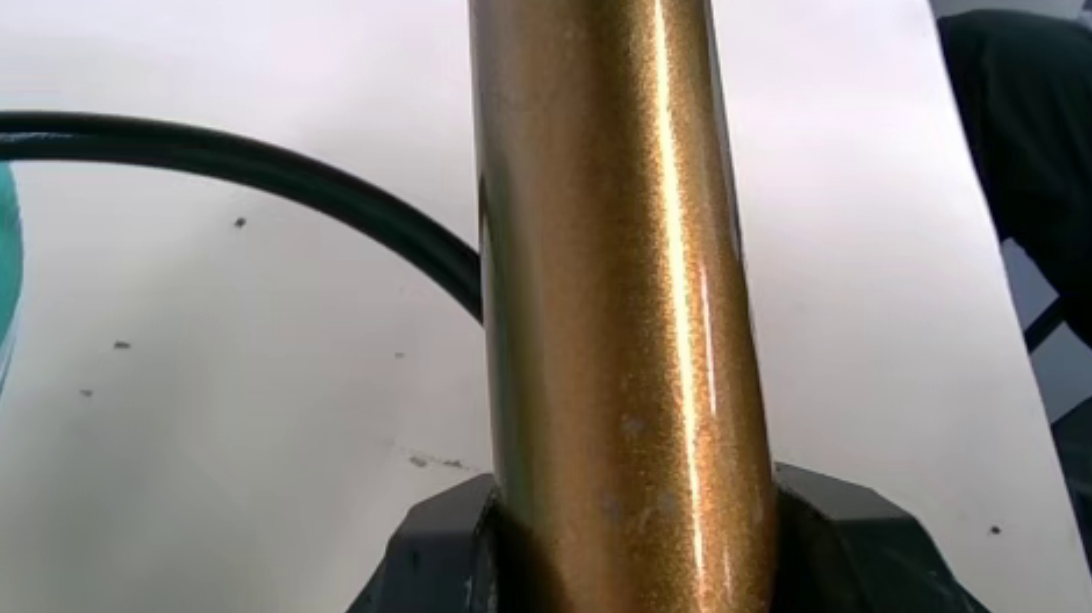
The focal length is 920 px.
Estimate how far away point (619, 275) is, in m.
0.079
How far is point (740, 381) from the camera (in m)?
0.080
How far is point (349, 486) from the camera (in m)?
0.198
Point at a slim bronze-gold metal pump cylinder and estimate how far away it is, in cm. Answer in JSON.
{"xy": [628, 414], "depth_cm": 7.6}
